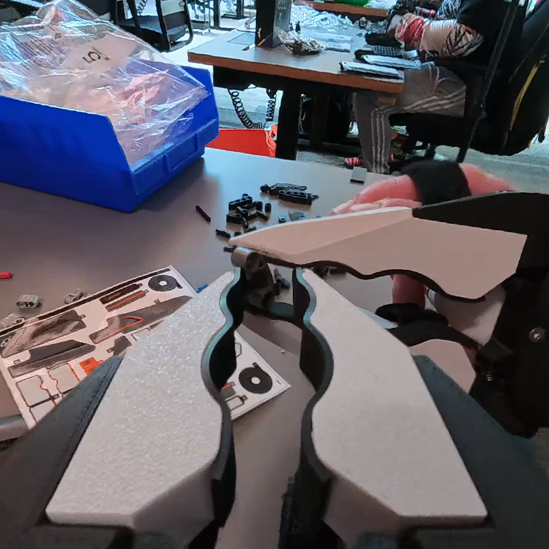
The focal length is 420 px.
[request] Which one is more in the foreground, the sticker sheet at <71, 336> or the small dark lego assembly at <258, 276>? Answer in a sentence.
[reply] For the sticker sheet at <71, 336> versus the small dark lego assembly at <258, 276>, closer to the camera is the small dark lego assembly.
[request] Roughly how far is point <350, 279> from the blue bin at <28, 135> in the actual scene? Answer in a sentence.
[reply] The actual distance between point <350, 279> and the blue bin at <28, 135> is close to 0.347 m.
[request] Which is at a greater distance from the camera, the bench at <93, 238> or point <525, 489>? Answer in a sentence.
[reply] Comparing point <525, 489> and the bench at <93, 238>, the more distant object is the bench at <93, 238>.
